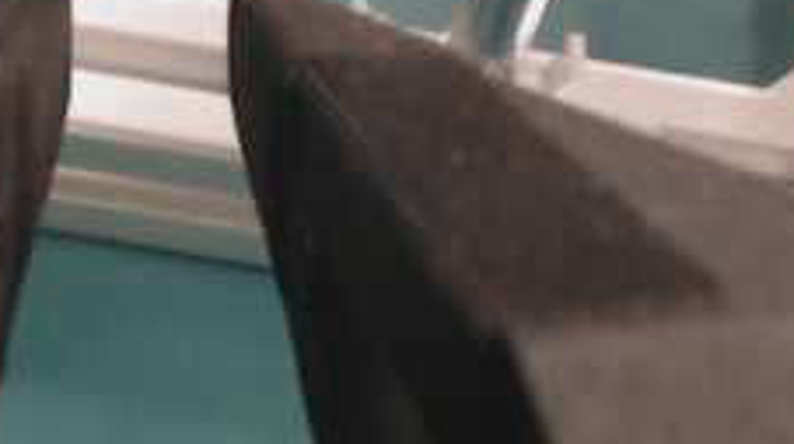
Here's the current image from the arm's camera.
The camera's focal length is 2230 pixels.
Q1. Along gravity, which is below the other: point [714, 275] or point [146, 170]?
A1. point [146, 170]

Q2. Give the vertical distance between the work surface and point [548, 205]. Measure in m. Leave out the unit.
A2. 0.239

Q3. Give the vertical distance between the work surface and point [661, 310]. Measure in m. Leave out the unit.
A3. 0.247

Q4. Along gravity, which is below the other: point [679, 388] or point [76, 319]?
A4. point [76, 319]

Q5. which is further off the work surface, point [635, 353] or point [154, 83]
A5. point [635, 353]

